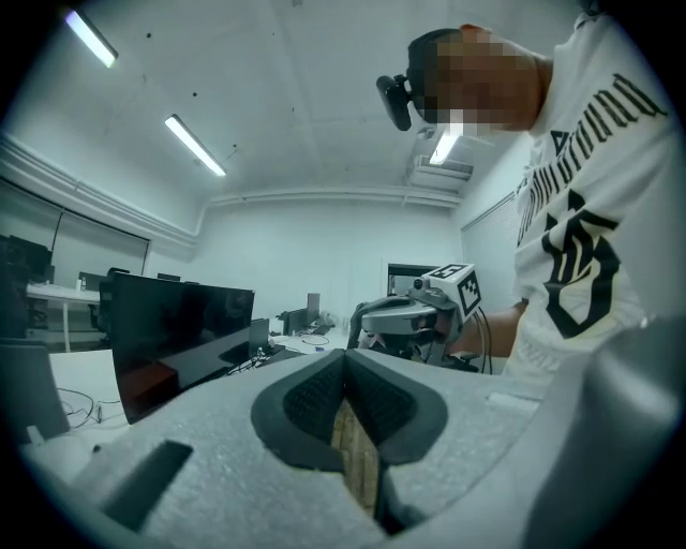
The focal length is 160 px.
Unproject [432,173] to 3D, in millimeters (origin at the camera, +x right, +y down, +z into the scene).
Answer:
(1371, -1506, 2100)

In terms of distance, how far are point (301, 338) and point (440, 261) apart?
2.48 meters

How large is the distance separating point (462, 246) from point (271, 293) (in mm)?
3361

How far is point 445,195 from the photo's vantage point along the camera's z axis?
224.9cm

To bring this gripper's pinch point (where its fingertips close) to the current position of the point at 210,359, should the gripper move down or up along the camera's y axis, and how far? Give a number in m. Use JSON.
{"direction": "down", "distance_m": 0.290}

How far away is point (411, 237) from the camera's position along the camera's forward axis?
2669 millimetres

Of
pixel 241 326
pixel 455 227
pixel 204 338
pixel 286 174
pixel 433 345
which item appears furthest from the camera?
pixel 286 174

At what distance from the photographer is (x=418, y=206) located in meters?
2.74

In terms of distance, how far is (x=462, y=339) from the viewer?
214 millimetres

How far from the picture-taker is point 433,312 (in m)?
0.20

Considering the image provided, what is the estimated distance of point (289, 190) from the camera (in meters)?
2.55

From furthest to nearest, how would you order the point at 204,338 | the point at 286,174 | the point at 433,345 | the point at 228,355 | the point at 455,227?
the point at 286,174
the point at 455,227
the point at 228,355
the point at 204,338
the point at 433,345

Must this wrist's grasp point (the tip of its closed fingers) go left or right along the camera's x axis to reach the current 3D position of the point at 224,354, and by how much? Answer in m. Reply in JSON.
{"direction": "left", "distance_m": 0.517}

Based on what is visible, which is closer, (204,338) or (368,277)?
(204,338)

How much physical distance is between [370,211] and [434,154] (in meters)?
1.45

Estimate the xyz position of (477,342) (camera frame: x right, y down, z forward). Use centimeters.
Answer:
(22.4, 12.1, 21.2)

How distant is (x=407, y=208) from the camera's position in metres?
2.75

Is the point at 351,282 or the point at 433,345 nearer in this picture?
the point at 433,345

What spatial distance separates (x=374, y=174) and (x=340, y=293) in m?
2.31

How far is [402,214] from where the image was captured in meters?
2.74

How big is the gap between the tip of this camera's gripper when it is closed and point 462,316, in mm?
179

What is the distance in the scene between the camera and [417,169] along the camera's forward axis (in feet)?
6.92

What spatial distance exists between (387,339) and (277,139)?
307.0 centimetres

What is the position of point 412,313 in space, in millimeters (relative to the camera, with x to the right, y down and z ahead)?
(89, 56, 198)

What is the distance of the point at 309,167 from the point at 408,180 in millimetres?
1826

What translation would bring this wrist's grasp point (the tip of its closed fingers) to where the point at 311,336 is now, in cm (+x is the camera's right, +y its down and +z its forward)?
(-36.4, 67.4, 159.2)

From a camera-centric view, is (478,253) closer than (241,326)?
No
